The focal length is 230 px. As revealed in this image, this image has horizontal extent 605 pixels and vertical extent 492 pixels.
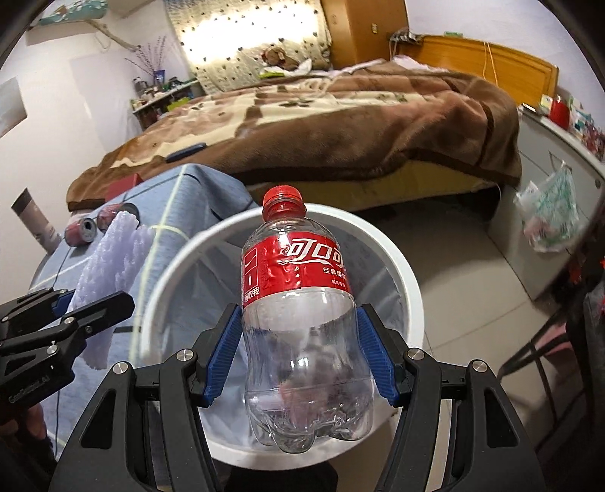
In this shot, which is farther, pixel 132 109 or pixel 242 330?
pixel 132 109

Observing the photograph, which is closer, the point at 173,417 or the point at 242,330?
the point at 173,417

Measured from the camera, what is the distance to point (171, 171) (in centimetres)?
40.8

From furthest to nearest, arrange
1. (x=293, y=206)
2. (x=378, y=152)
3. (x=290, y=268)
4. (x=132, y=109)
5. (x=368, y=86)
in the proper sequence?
1. (x=132, y=109)
2. (x=368, y=86)
3. (x=378, y=152)
4. (x=293, y=206)
5. (x=290, y=268)

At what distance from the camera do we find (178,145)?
711mm

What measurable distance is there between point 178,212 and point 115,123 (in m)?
2.13

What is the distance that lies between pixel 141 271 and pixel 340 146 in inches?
19.51

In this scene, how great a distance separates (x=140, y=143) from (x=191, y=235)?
0.82m

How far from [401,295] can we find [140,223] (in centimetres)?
35.5

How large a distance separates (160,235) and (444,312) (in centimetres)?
74.6

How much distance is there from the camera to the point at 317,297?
0.330 feet

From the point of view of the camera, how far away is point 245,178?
543 mm

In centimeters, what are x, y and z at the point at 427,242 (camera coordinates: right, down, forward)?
(49.2, -3.6, 78.2)

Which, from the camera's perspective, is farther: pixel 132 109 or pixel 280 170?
pixel 132 109

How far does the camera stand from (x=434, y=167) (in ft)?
1.79

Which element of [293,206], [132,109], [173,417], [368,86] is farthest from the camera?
[132,109]

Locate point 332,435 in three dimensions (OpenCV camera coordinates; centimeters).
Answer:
(1.7, 8.4, 8.1)

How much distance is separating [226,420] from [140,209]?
0.35 metres

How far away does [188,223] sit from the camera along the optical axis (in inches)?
12.55

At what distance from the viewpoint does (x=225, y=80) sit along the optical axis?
190.1 cm

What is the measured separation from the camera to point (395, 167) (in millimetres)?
520

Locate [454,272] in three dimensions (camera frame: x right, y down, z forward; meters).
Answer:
(0.550, 0.072, 0.677)

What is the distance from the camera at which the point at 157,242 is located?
25.8 cm
